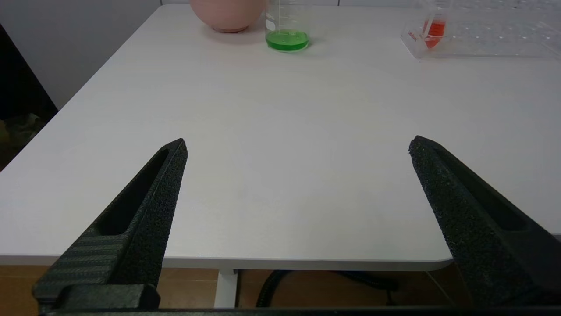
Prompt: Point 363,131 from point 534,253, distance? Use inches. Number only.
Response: 10.7

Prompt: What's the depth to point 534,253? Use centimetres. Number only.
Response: 6.7

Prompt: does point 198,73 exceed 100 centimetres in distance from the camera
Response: nope

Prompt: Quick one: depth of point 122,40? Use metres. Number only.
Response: 0.711

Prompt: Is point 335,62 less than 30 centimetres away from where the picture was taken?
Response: nope

